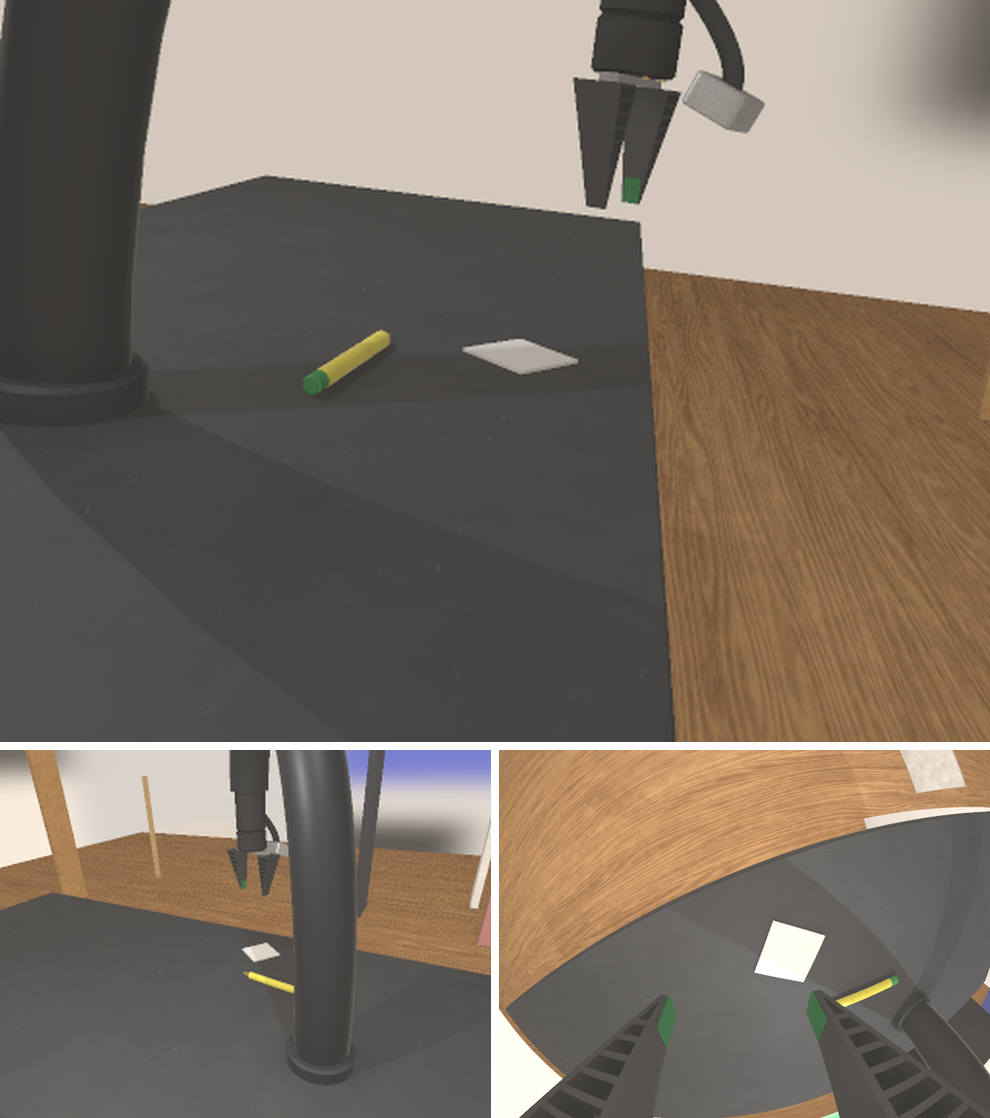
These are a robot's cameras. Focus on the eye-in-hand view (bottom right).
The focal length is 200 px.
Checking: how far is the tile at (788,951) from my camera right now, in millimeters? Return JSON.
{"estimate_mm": 196}
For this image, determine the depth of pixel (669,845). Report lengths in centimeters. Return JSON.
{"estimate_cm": 79.5}
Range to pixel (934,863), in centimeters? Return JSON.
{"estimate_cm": 16.5}
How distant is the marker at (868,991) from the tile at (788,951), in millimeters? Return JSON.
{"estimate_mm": 134}
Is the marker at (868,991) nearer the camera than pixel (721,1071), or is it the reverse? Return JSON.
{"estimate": "marker at (868,991)"}
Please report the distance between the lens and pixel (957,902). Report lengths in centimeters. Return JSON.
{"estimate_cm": 18.8}
